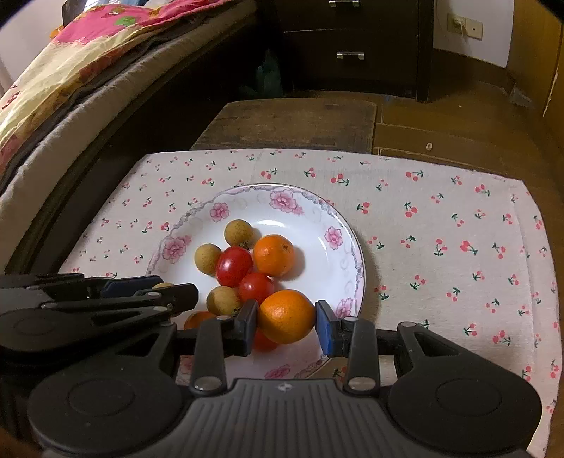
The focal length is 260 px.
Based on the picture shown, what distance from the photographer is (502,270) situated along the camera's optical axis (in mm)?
182

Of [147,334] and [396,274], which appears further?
[396,274]

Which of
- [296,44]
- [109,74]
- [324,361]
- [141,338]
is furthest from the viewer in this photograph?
[296,44]

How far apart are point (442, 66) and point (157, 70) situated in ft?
3.94

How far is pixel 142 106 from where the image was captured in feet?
1.31

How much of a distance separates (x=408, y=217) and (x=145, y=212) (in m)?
0.32

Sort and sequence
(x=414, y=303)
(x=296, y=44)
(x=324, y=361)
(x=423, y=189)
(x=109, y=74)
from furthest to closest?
(x=296, y=44) → (x=109, y=74) → (x=423, y=189) → (x=414, y=303) → (x=324, y=361)

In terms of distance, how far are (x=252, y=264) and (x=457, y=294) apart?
7.08 inches

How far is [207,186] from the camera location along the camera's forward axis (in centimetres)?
31.7

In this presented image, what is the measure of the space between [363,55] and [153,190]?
813mm

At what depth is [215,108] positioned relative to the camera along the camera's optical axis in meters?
0.61

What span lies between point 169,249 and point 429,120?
2.863 ft

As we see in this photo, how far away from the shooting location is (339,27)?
62.6 cm

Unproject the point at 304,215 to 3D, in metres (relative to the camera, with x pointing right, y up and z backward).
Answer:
(0.018, 0.026, -0.238)

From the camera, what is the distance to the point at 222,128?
405mm

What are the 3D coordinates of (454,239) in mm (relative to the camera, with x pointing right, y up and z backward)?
(160, 5, -211)

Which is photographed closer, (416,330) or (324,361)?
(416,330)

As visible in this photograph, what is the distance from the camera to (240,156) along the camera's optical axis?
1.070ft

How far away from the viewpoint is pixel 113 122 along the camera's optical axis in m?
0.35

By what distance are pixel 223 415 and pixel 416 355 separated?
5.6 centimetres

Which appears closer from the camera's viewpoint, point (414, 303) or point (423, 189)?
point (414, 303)

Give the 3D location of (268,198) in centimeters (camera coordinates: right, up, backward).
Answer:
(-1.6, 4.5, -25.1)

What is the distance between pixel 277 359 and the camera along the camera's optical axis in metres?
0.18
